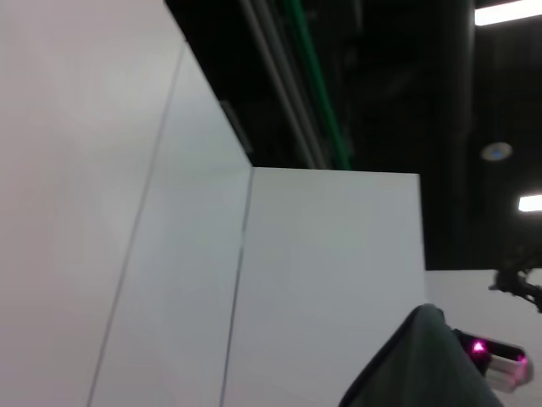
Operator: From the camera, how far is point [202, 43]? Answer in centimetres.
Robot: 269.9 centimetres
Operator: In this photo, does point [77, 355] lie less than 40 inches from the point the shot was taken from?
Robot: yes
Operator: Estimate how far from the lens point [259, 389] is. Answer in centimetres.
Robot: 96.4 centimetres
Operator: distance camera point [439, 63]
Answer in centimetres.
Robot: 291.8 centimetres
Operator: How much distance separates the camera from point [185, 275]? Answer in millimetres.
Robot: 853 millimetres
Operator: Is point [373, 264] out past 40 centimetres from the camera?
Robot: yes
